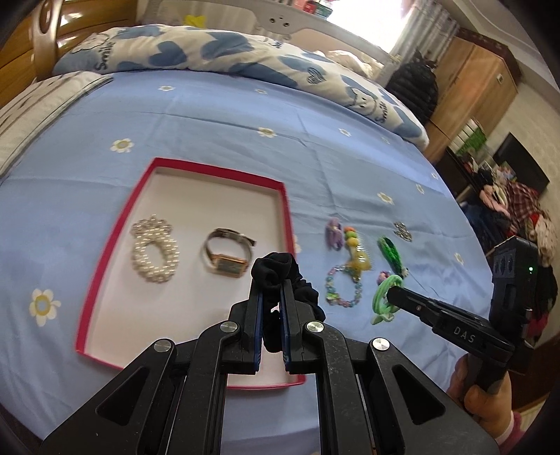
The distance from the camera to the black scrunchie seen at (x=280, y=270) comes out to 0.12 metres.
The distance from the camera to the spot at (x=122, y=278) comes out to 0.19 metres.
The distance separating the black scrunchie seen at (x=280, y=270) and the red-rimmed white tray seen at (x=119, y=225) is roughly 0.20 metres.
